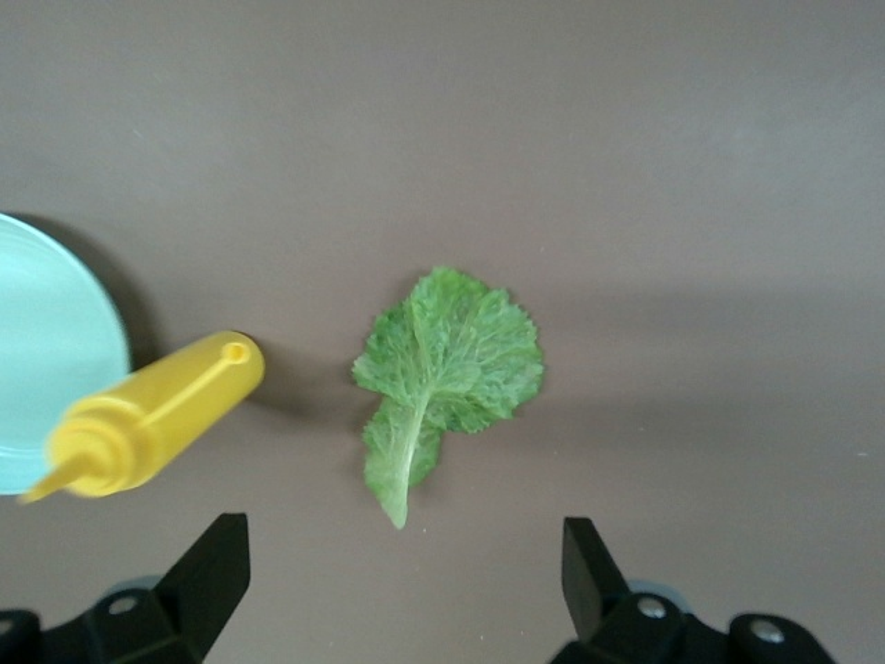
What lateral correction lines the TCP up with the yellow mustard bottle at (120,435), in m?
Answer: 0.128 m to the left.
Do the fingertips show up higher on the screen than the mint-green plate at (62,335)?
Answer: No.
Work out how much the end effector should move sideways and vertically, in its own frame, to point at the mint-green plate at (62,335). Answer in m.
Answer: 0.250 m to the left and 0.036 m up.
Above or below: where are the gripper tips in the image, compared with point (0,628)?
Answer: Above.
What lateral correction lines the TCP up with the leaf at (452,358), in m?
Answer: 0.017 m to the right.
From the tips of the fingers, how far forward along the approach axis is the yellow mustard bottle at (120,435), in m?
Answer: 0.067 m.
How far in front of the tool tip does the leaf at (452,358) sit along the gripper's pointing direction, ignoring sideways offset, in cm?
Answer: 19.5 cm.
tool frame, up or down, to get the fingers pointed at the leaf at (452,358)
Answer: Up.
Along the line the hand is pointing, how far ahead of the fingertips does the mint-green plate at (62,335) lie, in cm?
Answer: 20.8 cm.
